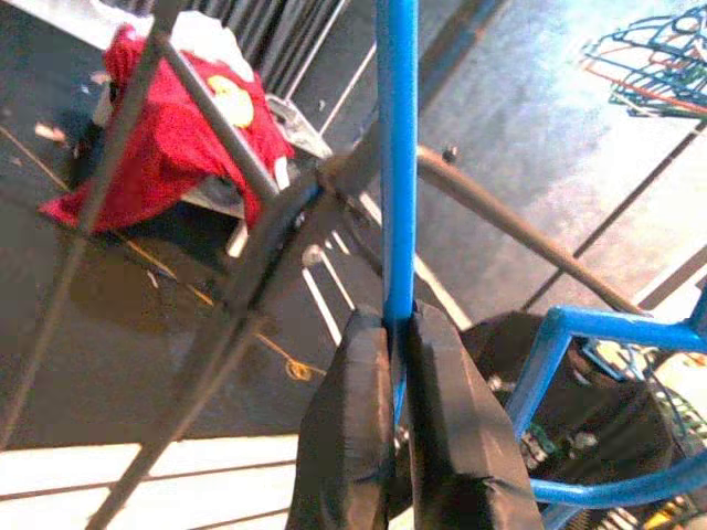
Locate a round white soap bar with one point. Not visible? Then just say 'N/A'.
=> N/A
